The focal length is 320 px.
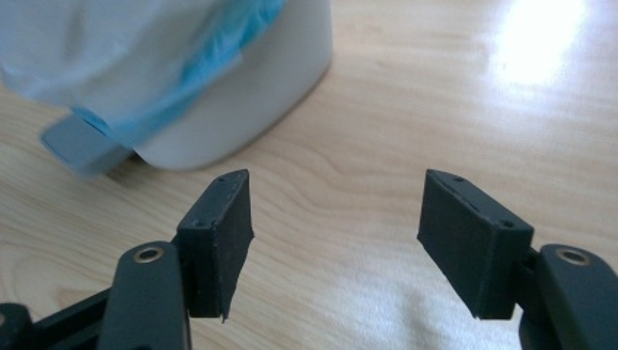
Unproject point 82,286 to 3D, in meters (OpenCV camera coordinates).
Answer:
(-0.115, 0.057, 0.160)

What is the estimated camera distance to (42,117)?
277 mm

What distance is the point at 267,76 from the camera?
0.611 feet

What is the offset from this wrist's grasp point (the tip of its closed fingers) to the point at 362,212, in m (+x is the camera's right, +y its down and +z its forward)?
(0.018, 0.012, 0.048)

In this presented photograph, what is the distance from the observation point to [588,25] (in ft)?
0.736

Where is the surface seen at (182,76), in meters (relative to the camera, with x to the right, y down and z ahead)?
(-0.058, -0.046, 0.147)

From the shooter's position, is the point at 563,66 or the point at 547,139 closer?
the point at 547,139

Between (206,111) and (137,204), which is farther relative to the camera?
(137,204)

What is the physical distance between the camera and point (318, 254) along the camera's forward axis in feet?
0.491

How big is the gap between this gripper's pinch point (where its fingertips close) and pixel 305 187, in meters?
0.065

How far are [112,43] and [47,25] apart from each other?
23 mm

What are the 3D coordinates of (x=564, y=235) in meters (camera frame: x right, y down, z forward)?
(0.110, 0.026, 0.135)

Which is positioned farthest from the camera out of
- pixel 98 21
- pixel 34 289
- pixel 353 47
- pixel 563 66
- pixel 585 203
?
pixel 353 47

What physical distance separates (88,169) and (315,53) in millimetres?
158

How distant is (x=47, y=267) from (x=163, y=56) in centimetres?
13.4

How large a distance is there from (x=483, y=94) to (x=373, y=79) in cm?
7.2

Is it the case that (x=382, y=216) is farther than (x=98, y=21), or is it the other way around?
(x=382, y=216)

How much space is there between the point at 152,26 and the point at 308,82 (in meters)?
0.116

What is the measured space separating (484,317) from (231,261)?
62 mm

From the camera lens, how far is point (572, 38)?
218 millimetres

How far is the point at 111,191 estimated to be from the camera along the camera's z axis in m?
0.201

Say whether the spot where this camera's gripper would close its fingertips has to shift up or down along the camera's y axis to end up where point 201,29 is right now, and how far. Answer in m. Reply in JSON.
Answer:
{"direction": "up", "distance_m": 0.070}

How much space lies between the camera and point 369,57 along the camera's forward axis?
24.8 centimetres

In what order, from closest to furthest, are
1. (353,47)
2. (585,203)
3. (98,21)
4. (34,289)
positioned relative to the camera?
(98,21), (585,203), (34,289), (353,47)

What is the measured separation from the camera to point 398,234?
14.9cm

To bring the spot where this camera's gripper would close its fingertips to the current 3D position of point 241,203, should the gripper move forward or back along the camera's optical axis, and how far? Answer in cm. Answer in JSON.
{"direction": "back", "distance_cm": 2.2}

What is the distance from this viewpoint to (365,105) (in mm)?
212
